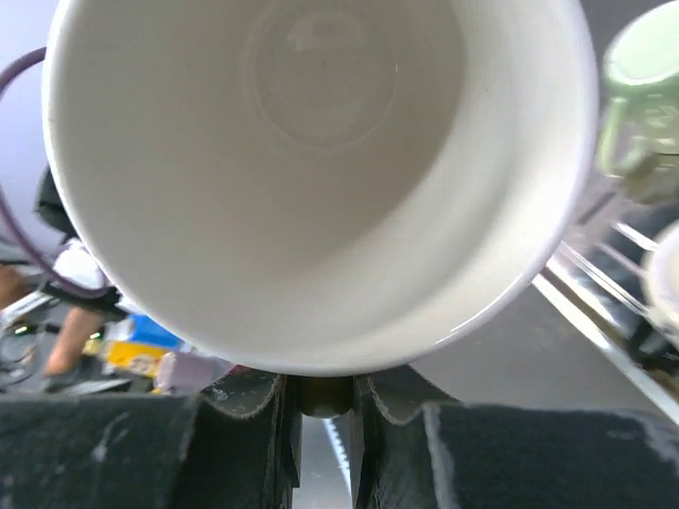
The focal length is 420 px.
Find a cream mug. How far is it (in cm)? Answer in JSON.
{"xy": [321, 185], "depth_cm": 13.2}
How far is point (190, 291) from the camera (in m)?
0.092
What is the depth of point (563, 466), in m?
0.031
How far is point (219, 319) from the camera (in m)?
0.089
